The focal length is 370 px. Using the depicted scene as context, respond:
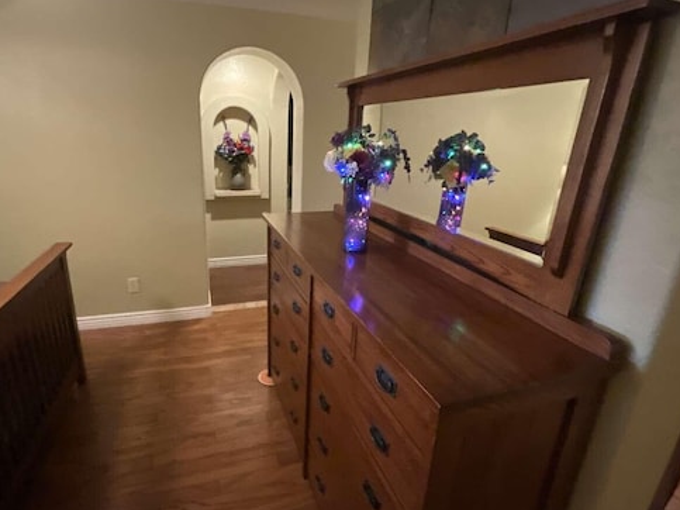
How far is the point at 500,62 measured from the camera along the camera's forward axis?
104 centimetres

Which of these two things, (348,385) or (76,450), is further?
(76,450)

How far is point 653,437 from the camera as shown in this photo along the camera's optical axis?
0.96m

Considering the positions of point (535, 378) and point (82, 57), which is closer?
point (535, 378)

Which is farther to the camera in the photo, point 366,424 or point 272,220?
point 272,220

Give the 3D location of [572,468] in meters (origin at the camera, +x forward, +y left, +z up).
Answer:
(0.97, -0.56, -0.52)

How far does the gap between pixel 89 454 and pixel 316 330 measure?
1.33m

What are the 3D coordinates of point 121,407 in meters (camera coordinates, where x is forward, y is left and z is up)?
(1.96, 1.23, -0.85)

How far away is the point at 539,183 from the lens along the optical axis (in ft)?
3.45

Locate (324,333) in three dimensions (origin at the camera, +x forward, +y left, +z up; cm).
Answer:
(127, 6, -27)

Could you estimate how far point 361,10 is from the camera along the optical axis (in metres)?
1.90

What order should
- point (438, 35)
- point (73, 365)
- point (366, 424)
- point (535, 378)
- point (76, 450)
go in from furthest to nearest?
point (73, 365) > point (76, 450) > point (438, 35) > point (366, 424) > point (535, 378)

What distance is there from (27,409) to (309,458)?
1247 millimetres

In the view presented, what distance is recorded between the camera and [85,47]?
83.5 inches

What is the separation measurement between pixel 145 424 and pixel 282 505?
85 centimetres

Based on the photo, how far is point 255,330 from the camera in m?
2.82

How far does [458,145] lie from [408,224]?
0.36 metres

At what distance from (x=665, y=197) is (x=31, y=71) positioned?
9.96ft

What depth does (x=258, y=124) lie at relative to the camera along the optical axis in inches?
151

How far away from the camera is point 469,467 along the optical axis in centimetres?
80

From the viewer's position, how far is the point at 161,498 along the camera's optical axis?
59.4 inches

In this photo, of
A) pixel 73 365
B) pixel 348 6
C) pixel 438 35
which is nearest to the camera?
pixel 438 35

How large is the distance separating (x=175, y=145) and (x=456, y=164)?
6.71 ft
